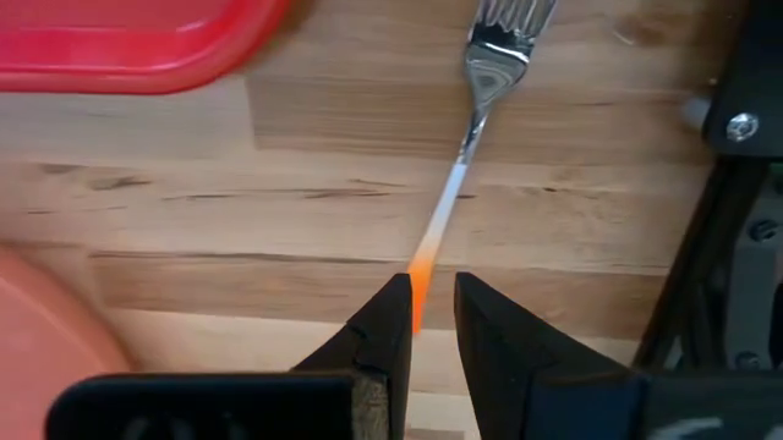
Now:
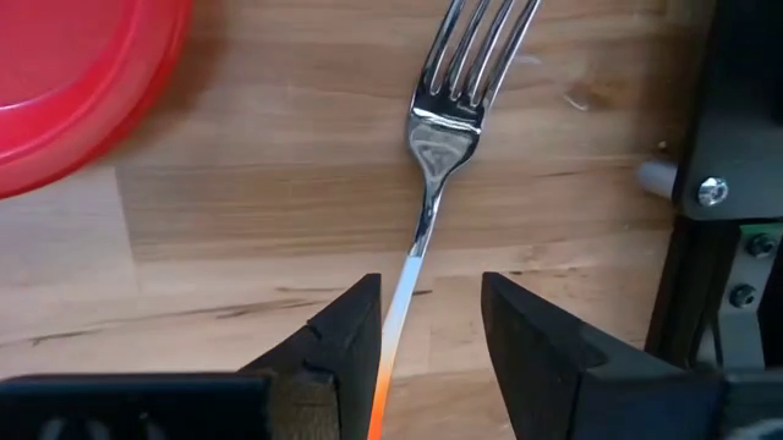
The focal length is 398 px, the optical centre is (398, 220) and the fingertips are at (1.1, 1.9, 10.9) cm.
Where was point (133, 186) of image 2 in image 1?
[258, 90]
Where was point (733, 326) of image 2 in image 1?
[747, 260]
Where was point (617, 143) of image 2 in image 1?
[661, 78]
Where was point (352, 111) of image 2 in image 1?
[422, 39]
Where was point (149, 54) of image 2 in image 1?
out of view
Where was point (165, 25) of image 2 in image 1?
out of view
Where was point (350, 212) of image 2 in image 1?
[413, 123]
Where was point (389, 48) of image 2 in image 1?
out of view
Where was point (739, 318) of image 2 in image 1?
[756, 252]
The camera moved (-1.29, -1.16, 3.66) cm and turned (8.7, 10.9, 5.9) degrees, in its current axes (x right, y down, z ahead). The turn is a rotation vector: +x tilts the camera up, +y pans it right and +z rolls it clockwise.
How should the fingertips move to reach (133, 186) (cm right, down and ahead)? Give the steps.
In image 1: (258, 90)
Lens distortion: small
Without the rotation = (258, 90) rotated by (-8.7, -10.9, -5.9) degrees = (162, 165)
Parallax in x = 162 - 133 = 29 px
Pixels from centre = 162 - 398 = -236 px
Depth = (focal length * move right - pixels from centre * move ahead) / parallax = (398 * (-1.29) - (-236) * 3.66) / 29 = (-513.42 - (-863.76)) / 29 = 350.34 / 29 = 12.1 cm
Right of the camera: about -8.2 cm
Down from the camera: about -1.1 cm
Offset = (right, down, depth) - fingertips = (-8.2, -1.1, 12.1) - (1.1, 1.9, 10.9) = (-9.3, -3.0, 1.2) cm
Would closing now pinch that exact spot? no
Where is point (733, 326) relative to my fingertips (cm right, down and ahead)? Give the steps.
In image 1: (747, 260)
Lens distortion: small
Without the rotation = (747, 260) rotated by (-8.7, -10.9, -5.9) degrees = (641, 284)
Parallax in x = 641 - 733 = -92 px
Pixels from centre = 641 - 398 = 243 px
Depth = (focal length * move right - pixels from centre * move ahead) / parallax = (398 * (-1.29) - 243 * 3.66) / (-92) = (-513.42 - 889.38) / (-92) = -1402.8 / (-92) = 15.2 cm
Right of the camera = (x - centre x) * depth / focal length = (733 - 398) * 15.2 / 398 = 12.8 cm
Down from the camera = (y - centre y) * depth / focal length = (326 - 220) * 15.2 / 398 = 4.0 cm
Offset = (right, down, depth) - fingertips = (12.8, 4.0, 15.2) - (1.1, 1.9, 10.9) = (11.7, 2.1, 4.3) cm
Would closing now pinch that exact spot? no
